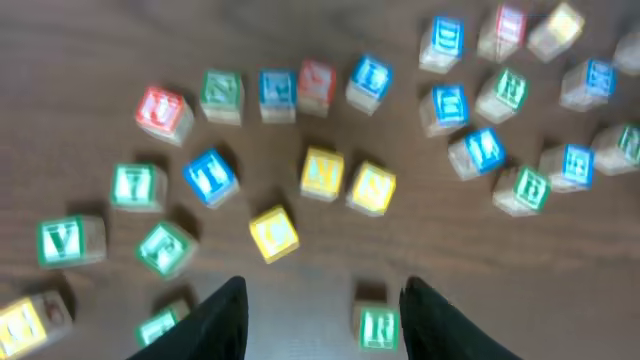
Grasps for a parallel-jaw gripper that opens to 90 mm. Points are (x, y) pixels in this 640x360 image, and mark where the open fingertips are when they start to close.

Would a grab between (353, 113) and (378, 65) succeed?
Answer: Yes

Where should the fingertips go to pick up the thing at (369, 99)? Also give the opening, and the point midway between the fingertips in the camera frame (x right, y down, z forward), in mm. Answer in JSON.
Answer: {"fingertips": [[330, 65], [401, 110]], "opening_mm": 79, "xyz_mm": [42, -87, 307]}

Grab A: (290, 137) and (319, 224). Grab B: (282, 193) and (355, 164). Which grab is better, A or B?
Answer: A

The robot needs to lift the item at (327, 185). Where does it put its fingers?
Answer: [[312, 213], [325, 142]]

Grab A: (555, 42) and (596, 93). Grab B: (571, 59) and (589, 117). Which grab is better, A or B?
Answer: B

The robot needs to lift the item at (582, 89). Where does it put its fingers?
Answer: [[558, 62], [600, 114]]

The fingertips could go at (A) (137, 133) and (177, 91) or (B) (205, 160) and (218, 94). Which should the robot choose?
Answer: A

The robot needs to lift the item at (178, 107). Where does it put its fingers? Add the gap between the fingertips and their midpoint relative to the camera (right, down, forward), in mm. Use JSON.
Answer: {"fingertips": [[150, 151], [166, 85]], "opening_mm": 60, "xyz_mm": [-140, -53, 277]}

